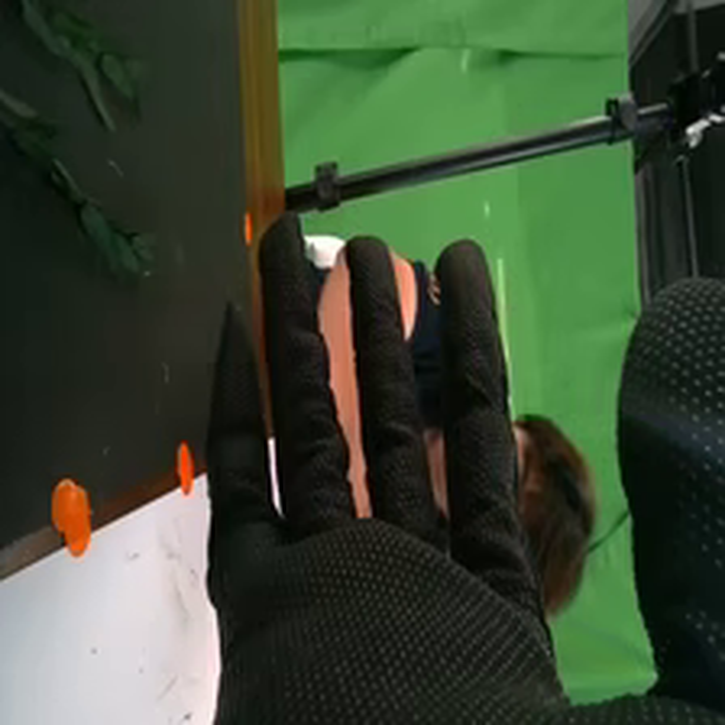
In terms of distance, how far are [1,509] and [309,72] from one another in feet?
4.77

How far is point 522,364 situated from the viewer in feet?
4.63

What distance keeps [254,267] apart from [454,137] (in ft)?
4.01

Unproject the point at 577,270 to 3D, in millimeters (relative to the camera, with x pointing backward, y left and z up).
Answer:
(-1415, -824, 197)

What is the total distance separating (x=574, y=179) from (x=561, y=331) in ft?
1.16

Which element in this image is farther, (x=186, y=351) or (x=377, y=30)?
(x=377, y=30)

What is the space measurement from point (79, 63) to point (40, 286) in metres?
0.07

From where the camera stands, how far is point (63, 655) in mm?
154

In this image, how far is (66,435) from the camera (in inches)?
6.37

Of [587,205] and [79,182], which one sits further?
[587,205]

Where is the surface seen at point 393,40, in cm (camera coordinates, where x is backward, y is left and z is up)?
(-137.1, -10.2, 67.7)

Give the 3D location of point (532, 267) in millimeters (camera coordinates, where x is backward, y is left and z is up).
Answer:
(-1433, -654, 206)

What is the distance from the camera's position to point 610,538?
52.36 inches

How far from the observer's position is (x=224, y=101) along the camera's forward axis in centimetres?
33.3

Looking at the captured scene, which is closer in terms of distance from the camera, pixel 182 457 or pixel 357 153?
pixel 182 457

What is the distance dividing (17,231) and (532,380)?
1.48 meters

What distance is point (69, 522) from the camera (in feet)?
0.52

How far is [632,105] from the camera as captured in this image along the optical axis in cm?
45.2

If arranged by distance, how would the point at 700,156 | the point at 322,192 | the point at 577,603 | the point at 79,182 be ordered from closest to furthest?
the point at 79,182 → the point at 322,192 → the point at 577,603 → the point at 700,156

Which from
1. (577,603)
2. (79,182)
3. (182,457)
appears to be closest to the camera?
(79,182)

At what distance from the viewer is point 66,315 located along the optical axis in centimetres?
16.5

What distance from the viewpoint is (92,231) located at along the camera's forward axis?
0.18m

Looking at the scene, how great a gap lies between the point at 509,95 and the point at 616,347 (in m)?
0.68
